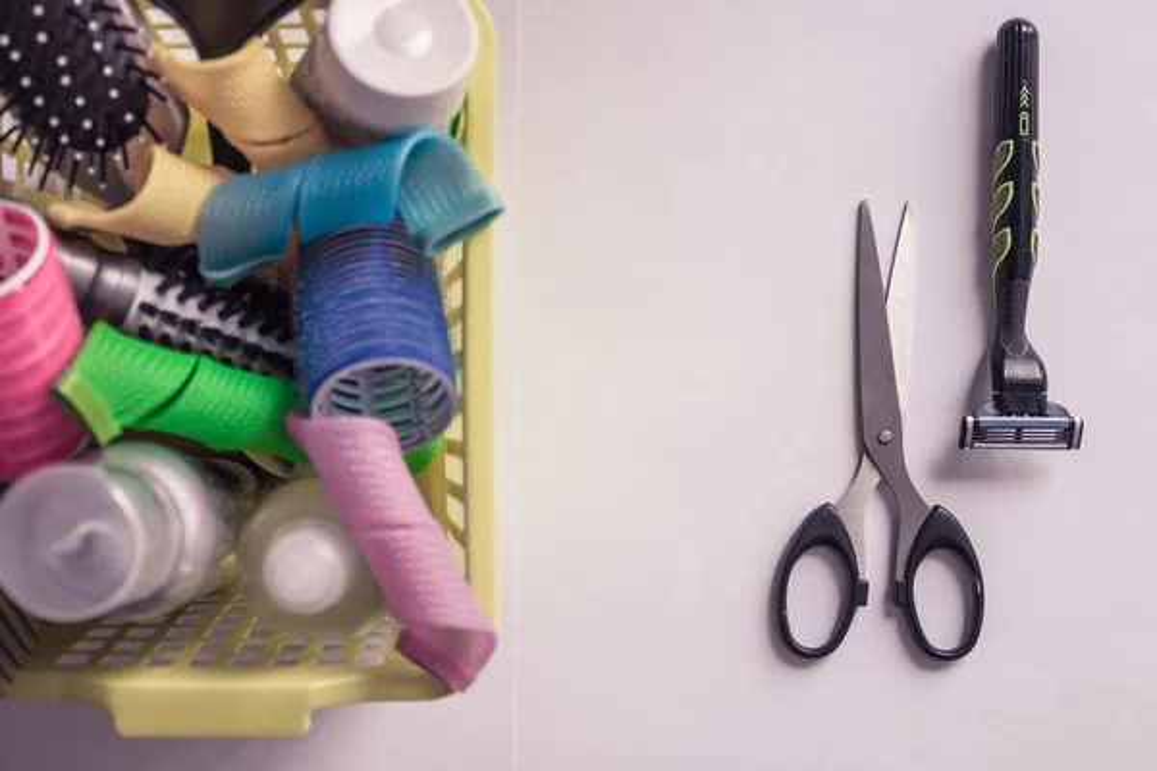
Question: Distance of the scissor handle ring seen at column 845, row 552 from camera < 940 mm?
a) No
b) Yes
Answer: b

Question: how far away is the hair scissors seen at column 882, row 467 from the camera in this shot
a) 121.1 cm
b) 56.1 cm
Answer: b

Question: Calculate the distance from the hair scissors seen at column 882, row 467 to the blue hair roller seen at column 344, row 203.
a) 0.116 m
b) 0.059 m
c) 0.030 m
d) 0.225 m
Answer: d

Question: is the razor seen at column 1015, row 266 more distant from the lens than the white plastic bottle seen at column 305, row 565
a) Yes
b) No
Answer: a

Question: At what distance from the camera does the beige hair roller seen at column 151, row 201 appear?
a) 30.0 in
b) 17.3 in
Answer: b

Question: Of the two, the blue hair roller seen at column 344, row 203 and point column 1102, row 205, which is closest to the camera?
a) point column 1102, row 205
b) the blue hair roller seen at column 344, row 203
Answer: b

